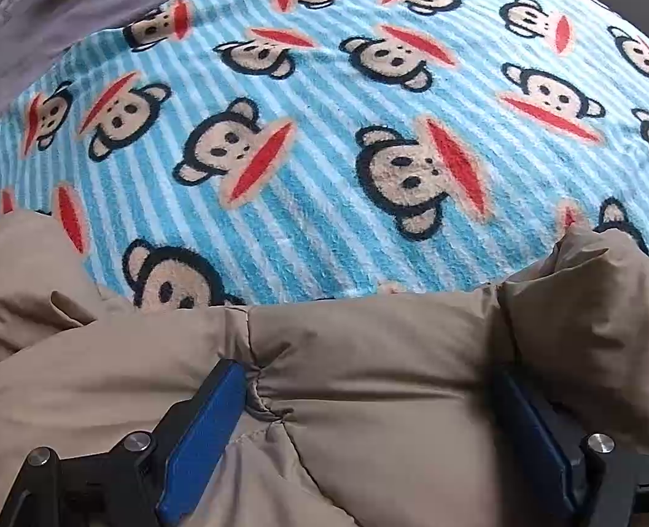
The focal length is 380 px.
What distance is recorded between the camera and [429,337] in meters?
0.121

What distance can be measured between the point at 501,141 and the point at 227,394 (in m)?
0.204

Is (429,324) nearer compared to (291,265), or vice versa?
(429,324)

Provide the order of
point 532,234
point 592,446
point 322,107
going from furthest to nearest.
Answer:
1. point 322,107
2. point 532,234
3. point 592,446

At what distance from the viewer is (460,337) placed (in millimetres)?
119

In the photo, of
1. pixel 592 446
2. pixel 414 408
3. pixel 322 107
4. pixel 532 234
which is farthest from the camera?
pixel 322 107

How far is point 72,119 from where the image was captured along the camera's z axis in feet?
0.846

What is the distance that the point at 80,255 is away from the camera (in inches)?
8.26

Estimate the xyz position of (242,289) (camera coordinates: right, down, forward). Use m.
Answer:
(-0.042, 0.013, 0.192)

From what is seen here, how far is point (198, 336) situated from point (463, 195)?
0.499 feet

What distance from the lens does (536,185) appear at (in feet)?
0.627

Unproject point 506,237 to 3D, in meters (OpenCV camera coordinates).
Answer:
(0.095, -0.014, 0.183)

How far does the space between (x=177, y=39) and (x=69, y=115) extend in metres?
0.119

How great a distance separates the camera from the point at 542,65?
0.749ft

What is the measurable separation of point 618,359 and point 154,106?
307 millimetres

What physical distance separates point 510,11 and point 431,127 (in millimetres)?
180

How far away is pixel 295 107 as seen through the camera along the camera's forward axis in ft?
0.791

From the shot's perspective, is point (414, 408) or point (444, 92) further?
point (444, 92)

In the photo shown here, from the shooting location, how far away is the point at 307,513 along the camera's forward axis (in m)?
0.101

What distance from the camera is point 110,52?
0.279 metres

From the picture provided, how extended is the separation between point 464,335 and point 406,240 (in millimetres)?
81

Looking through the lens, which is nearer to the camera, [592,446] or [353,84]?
[592,446]

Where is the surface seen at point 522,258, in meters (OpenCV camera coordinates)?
(0.103, -0.003, 0.178)
